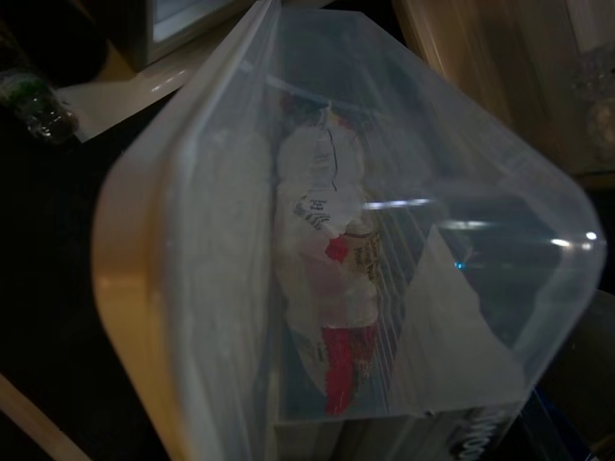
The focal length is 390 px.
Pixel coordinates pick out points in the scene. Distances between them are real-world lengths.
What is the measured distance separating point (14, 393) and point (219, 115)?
0.568m

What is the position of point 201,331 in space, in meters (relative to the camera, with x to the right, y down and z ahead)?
(-0.017, 0.016, 0.061)

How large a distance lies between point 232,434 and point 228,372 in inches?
0.53

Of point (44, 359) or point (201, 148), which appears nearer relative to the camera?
point (201, 148)

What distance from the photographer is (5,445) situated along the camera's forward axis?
1.530 feet

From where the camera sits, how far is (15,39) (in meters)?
0.455

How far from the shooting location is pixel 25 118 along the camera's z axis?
0.434 meters

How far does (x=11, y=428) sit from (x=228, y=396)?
0.561 metres

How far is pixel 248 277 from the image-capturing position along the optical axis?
9.5cm

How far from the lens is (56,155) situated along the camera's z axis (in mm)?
479

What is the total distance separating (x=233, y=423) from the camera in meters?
0.081

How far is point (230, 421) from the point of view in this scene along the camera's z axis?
0.078 meters

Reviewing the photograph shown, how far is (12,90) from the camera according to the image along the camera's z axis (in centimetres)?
42.4

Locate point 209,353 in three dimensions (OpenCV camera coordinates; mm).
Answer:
(-17, 21, 64)

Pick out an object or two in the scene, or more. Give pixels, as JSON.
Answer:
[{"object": "red-and-white packet", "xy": [332, 288]}, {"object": "clear plastic container", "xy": [328, 250]}]

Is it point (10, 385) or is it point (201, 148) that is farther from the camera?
point (10, 385)

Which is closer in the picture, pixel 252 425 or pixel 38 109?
pixel 252 425

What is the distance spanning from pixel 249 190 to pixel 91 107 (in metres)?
0.502
